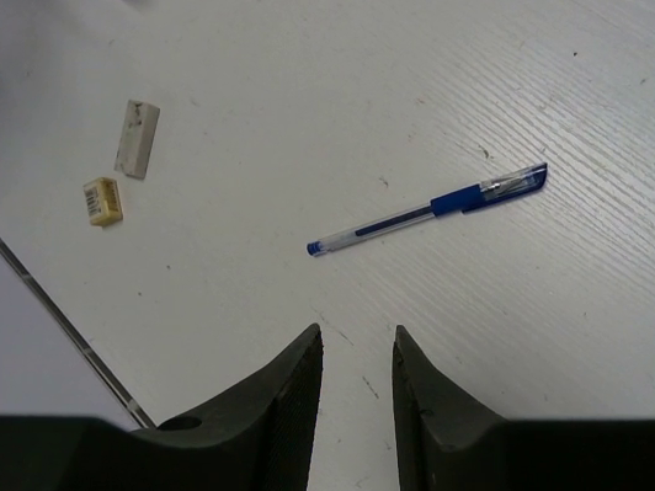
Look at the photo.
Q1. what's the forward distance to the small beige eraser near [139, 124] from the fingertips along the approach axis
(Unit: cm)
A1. around 23.0 centimetres

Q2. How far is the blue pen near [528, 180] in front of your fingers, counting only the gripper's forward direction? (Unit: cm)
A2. around 12.5 centimetres

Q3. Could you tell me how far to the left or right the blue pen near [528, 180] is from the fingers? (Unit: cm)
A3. right 8.7 centimetres

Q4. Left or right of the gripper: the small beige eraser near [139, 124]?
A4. left

